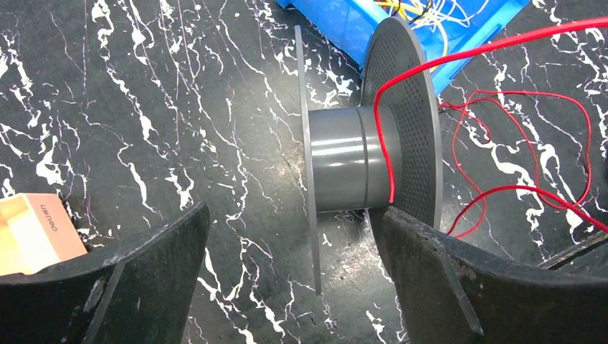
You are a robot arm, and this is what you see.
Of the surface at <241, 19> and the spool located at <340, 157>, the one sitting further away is the surface at <241, 19>.
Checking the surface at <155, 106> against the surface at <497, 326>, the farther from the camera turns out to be the surface at <155, 106>.
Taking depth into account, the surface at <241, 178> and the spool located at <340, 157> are one hundred sixty-eight millimetres apart.
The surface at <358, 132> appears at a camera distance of two hundred ten millimetres.
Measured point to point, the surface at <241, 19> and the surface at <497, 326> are three hundred eighty-six millimetres apart.
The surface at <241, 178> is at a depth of three hundred forty-nine millimetres.
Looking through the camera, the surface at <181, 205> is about three hundred forty-nine millimetres away.
